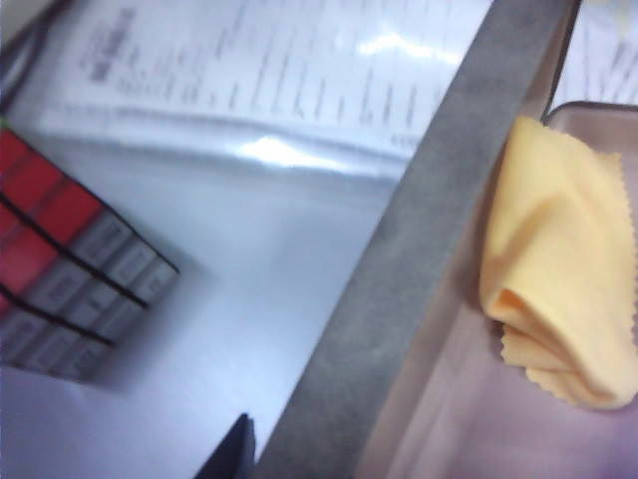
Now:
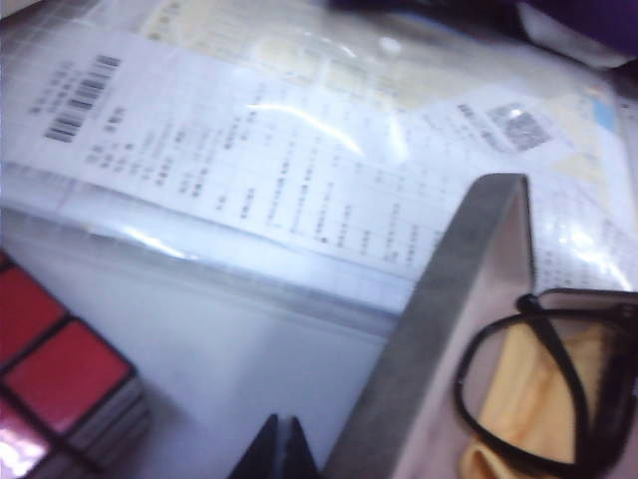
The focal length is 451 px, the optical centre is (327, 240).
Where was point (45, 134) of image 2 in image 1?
[88, 78]
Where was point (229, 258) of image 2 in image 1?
[223, 143]
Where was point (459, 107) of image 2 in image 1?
out of view
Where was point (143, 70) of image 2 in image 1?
[151, 12]
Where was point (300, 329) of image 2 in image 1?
[285, 191]
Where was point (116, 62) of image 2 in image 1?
[131, 13]
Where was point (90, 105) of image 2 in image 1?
[116, 50]
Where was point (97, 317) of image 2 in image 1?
[132, 201]
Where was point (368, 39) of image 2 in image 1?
out of view
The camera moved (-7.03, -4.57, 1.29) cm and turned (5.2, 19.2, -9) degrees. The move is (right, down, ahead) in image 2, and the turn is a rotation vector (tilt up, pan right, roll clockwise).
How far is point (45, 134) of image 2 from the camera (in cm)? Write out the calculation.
Match in image 1: (88, 78)
Lens distortion: small
Without the rotation = (88, 78) rotated by (-5.2, -19.2, 9) degrees = (-105, 29)
Disparity in x = -105 - 45 = -150 px
Pixels from centre = -105 - 327 = -432 px
Depth = (focal length · move right - pixels from centre · move ahead) / disparity = (451 · (-7.03) - (-432) · 1.29) / (-150) = (-3170.53 - (-557.28)) / (-150) = -2613.25 / (-150) = 17.4 cm
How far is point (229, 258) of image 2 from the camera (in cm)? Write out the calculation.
Match in image 1: (223, 143)
Lens distortion: small
Without the rotation = (223, 143) rotated by (-5.2, -19.2, 9) degrees = (64, 145)
Disparity in x = 64 - 229 = -165 px
Pixels from centre = 64 - 327 = -263 px
Depth = (focal length · move right - pixels from centre · move ahead) / disparity = (451 · (-7.03) - (-263) · 1.29) / (-165) = (-3170.53 - (-339.27)) / (-165) = -2831.26 / (-165) = 17.2 cm
